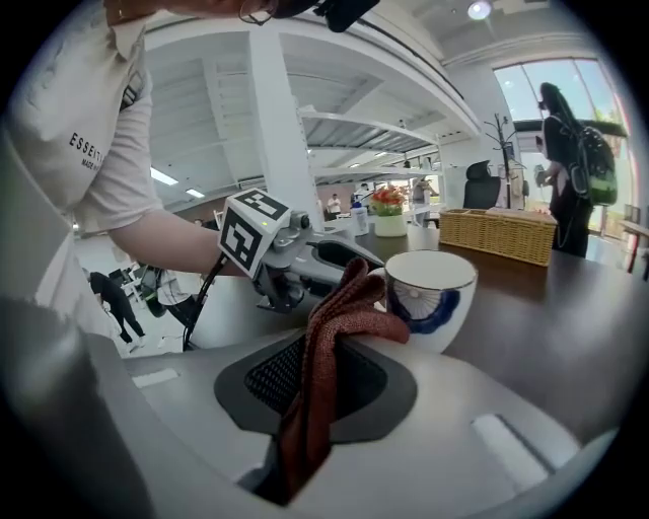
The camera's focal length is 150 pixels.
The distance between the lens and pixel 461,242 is 0.33 m.
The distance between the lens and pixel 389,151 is 1.88 m.
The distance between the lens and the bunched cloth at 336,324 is 0.09 m.
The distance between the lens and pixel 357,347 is 0.07 m.
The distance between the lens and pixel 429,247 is 0.38 m.
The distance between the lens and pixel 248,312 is 0.25 m.
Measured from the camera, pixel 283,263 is 0.15 m away.
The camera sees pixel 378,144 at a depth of 1.57 m.
